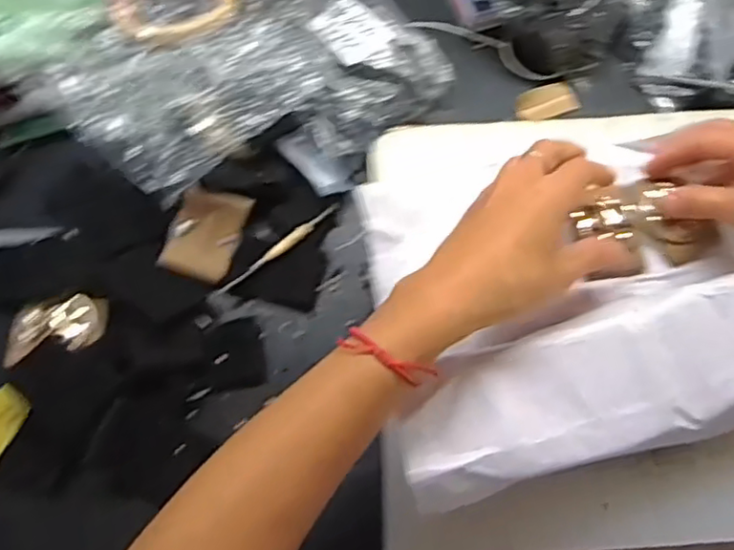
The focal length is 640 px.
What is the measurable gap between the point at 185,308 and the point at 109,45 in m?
0.20

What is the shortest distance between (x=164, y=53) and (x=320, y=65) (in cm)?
11.5

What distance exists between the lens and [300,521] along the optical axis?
30.0 centimetres

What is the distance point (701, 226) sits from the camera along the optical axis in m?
0.39

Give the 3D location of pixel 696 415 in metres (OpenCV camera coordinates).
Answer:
(0.167, 0.070, 0.315)

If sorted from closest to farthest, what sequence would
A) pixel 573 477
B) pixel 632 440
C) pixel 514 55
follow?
pixel 632 440, pixel 573 477, pixel 514 55

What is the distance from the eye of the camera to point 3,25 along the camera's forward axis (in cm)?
48.3

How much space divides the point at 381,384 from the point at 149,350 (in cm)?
20.0

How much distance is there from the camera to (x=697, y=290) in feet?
1.09

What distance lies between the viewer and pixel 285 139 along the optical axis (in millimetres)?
467

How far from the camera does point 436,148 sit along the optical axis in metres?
0.45

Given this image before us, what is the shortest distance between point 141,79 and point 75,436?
0.775 ft

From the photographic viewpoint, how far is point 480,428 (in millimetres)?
320

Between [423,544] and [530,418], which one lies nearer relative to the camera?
[530,418]

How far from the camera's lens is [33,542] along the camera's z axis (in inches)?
17.19

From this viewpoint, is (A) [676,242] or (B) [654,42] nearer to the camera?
(A) [676,242]

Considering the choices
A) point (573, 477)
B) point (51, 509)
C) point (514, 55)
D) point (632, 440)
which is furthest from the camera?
point (514, 55)

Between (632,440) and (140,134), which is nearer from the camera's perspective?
(632,440)

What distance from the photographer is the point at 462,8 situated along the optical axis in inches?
19.86

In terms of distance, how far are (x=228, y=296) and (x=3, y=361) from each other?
0.459 feet

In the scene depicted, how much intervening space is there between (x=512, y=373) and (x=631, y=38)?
0.32 m

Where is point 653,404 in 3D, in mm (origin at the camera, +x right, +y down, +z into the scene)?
(146, 65, 318)

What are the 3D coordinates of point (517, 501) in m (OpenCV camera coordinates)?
(0.085, 0.122, 0.361)
